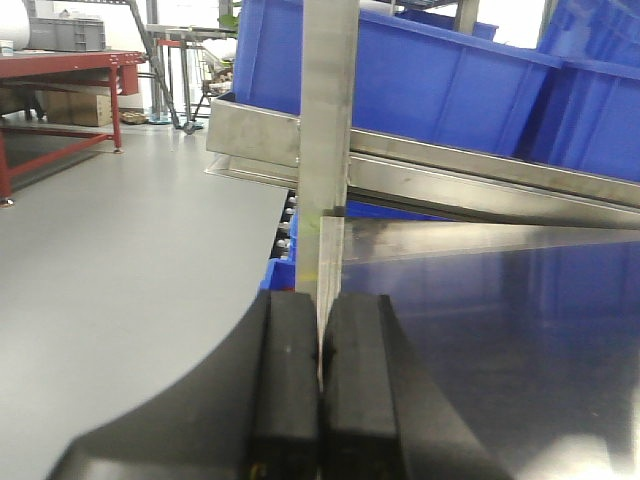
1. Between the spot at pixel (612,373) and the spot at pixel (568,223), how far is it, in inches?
It's about 14.3 in.
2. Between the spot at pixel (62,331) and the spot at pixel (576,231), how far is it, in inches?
It's about 52.5 in.
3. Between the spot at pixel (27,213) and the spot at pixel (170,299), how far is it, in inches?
It's about 43.3 in.
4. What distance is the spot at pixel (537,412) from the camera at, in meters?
That's 0.299 m.
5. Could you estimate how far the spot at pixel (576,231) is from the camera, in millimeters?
The depth is 624 mm.
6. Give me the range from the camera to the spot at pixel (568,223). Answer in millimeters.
It's about 666 mm away.
